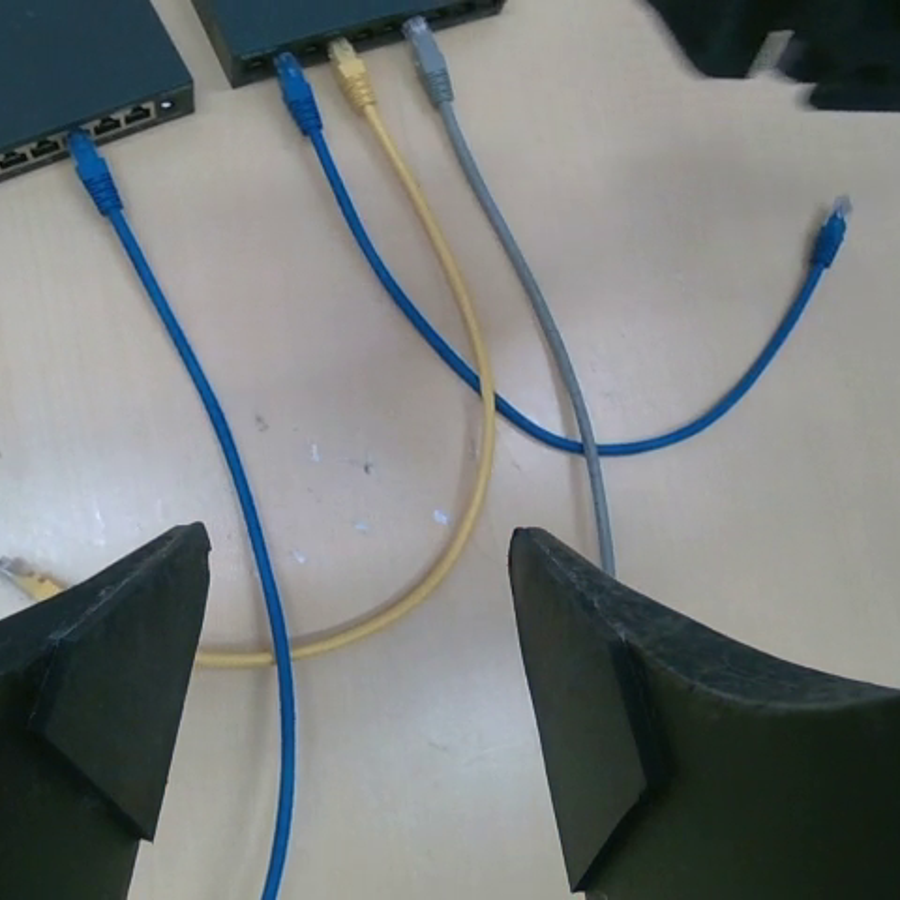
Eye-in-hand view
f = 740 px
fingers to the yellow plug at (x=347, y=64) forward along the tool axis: 293 mm
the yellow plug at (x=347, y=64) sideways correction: left: 13 mm
